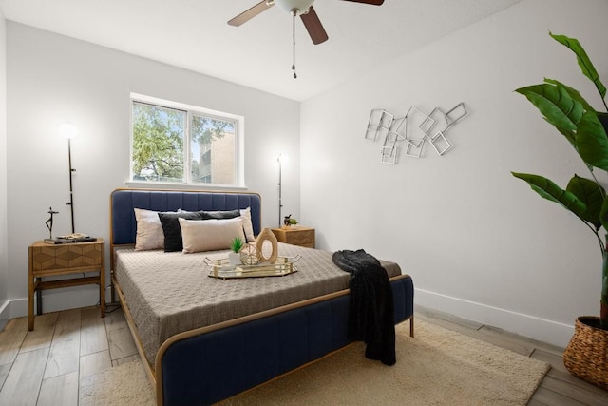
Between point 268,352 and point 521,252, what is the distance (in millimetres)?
2300

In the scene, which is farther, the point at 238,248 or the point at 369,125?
the point at 369,125

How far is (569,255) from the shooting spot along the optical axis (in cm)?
229

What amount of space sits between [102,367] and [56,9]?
9.84ft

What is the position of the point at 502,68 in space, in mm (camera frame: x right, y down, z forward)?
(1751, -1184, 2619)

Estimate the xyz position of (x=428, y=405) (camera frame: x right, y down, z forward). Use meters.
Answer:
(0.68, 1.10, 1.60)

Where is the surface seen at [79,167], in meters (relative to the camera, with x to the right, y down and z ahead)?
(-2.35, -0.37, 3.10)

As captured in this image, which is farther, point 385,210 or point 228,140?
point 228,140

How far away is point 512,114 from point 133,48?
12.7 ft

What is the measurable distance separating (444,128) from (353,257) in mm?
1708

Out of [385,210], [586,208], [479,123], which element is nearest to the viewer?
[586,208]

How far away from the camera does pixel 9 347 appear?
2217 mm

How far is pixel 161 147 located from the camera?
382 cm

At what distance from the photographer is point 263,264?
84.9 inches

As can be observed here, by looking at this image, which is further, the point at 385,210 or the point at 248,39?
the point at 385,210

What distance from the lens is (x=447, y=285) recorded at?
3033mm

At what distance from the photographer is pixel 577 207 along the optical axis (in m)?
1.87

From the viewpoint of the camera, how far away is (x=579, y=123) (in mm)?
1594

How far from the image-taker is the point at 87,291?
3.11 m

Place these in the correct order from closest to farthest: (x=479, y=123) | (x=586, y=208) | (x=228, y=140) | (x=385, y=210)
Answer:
1. (x=586, y=208)
2. (x=479, y=123)
3. (x=385, y=210)
4. (x=228, y=140)

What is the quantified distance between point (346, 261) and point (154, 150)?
9.51ft

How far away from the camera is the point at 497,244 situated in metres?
2.67

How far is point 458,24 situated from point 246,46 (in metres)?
2.13
